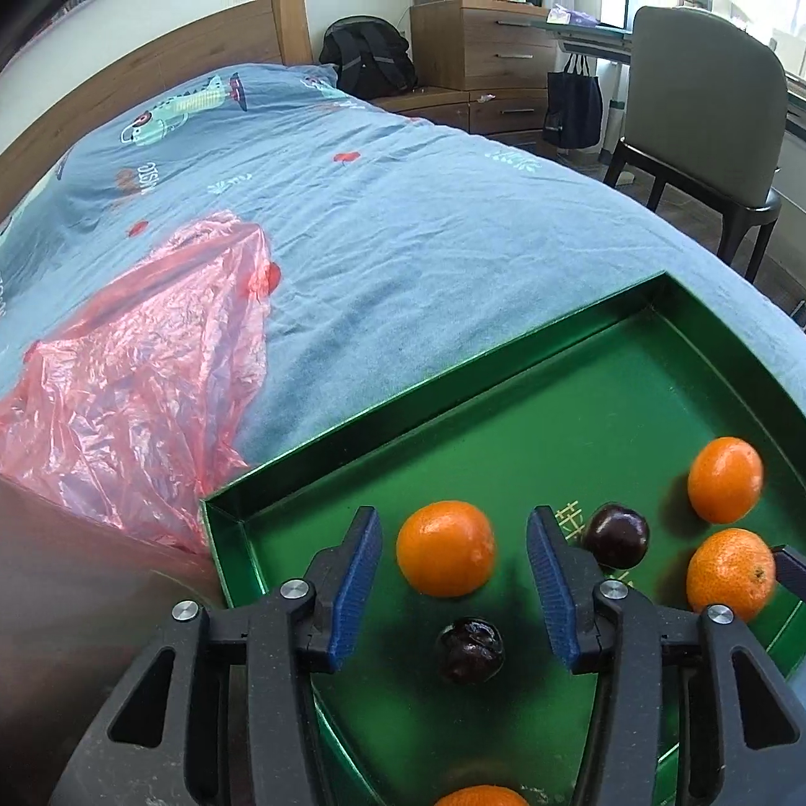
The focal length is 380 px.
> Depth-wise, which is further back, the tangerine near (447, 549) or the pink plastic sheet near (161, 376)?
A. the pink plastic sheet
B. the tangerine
A
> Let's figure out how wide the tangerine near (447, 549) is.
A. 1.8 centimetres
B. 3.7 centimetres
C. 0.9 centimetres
B
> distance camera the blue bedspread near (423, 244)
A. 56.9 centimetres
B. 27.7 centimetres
B
